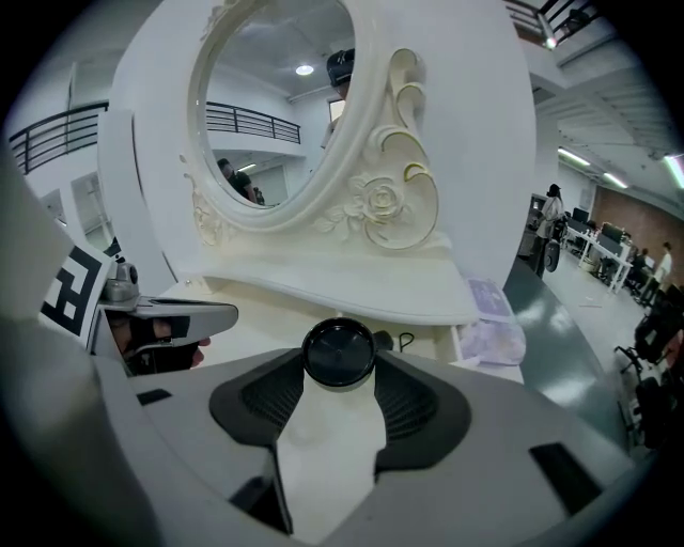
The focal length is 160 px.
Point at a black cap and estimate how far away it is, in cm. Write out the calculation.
Position in the image: (338, 354)
Edges: (338, 317), (338, 387)
Size in pixels = 387 - 317 = 70 px
True size ~ 4.1 cm
Depth = focal length * true size / size in pixels = 160 * 4.1 / 70 = 9.4 cm
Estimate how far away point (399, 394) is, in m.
0.06
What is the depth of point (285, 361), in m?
0.07
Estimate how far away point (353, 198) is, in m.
0.24
